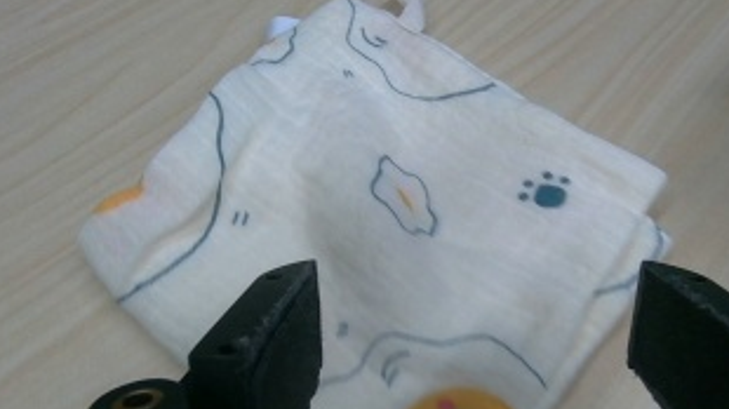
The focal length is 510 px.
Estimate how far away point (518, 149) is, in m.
0.18
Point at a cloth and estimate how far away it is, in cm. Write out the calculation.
Position in the image: (405, 252)
Endpoints: (190, 119), (559, 399)
Apparent size = sqrt((559 - 190)^2 + (399 - 119)^2) = 463 px
True size ≈ 14.8 cm
Distance from the camera = focal length * true size / apparent size = 510 * 14.8 / 463 = 16.3 cm
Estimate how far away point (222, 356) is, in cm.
6.6
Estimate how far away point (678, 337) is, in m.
0.09
